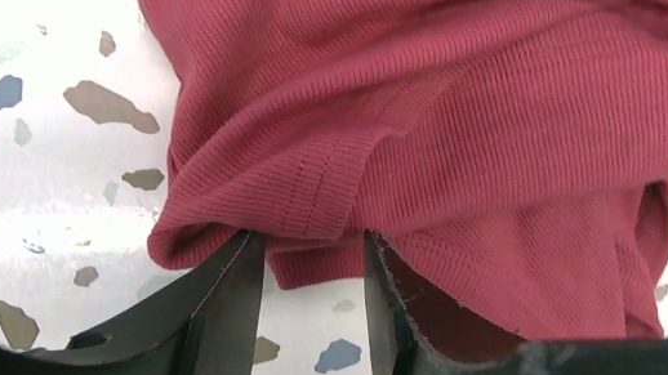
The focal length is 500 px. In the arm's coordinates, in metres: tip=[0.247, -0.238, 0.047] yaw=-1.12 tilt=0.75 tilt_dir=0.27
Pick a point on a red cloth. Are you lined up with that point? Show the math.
Red cloth: pixel (467, 52)
Spot straight below the gripper: (311, 240)
Offset right in the picture ≈ 0.047 m
Offset up in the picture ≈ 0.056 m
Picture right, in the arm's axes = (cos(yaw), sin(yaw)) = (cos(-1.12), sin(-1.12)) = (0.436, -0.900)
Picture up, in the arm's axes = (-sin(yaw), cos(yaw)) = (0.900, 0.436)
Move = offset right · picture right + offset up · picture up = 0.047 · (0.436, -0.900) + 0.056 · (0.900, 0.436) = (0.071, -0.018) m
Target = tip + move = (0.247, -0.238) + (0.071, -0.018) = (0.318, -0.256) m
Length of the move = √(0.071² + (-0.018)²) = 0.073 m
Lined up (within 0.02 m)? 0.073 ≥ 0.02, so no
